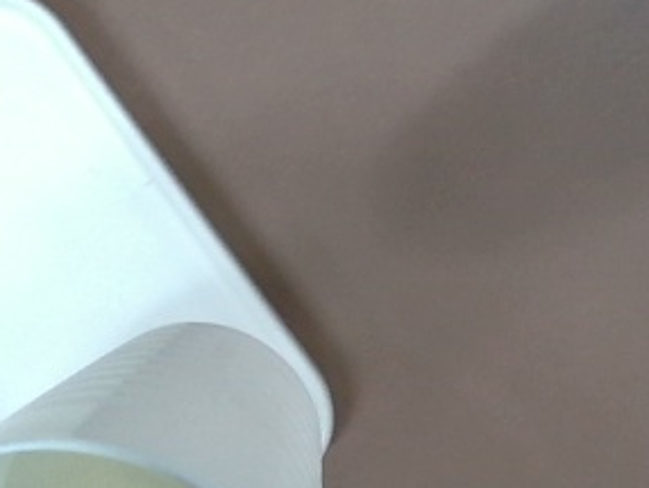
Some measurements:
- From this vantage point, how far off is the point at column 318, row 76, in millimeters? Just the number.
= 315
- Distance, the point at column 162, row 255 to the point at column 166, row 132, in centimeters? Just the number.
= 4.6
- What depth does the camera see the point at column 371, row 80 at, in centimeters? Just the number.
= 31.4
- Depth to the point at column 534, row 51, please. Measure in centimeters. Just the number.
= 30.6
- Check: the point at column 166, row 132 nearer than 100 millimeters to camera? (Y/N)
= N
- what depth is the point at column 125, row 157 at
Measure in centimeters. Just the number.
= 32.7
